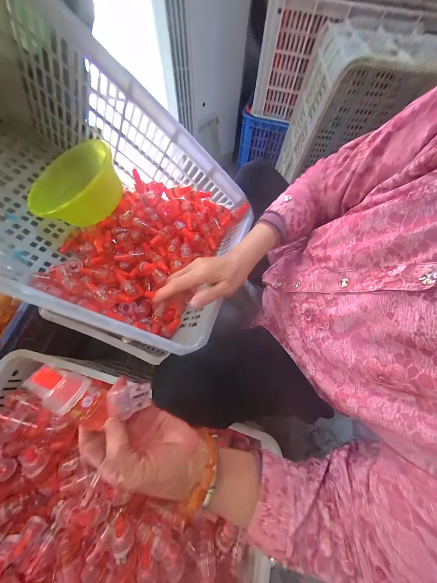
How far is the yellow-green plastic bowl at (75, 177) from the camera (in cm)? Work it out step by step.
Edge pixels: (30, 190), (123, 190)
Physical size ≈ 22.5 cm
Size in pixels = 123 − 30 = 93 px
Focal length ≈ 190 px
Depth = focal length × physical size / size in pixels = 190 × 22.5 / 93 = 46.0 cm
